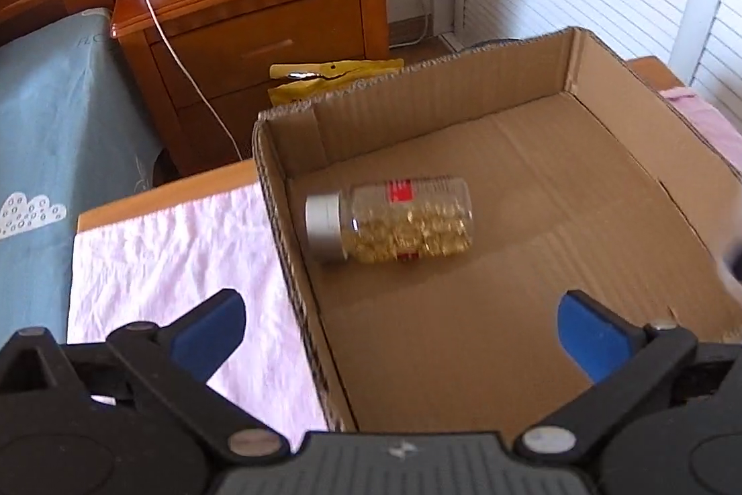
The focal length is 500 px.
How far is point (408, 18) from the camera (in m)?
1.38
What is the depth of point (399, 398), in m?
0.24
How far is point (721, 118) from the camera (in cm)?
38.9
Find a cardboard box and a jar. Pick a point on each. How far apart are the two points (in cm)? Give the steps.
Cardboard box: pixel (595, 189), depth ≈ 32.3 cm
Jar: pixel (387, 220), depth ≈ 27.4 cm
Offset in the image plane ≈ 14.1 cm
Depth offset = 32.3 - 27.4 = 4.9 cm
Distance = √(offset in the image plane² + depth offset²) = √(14.1² + 4.9²) = 14.9 cm
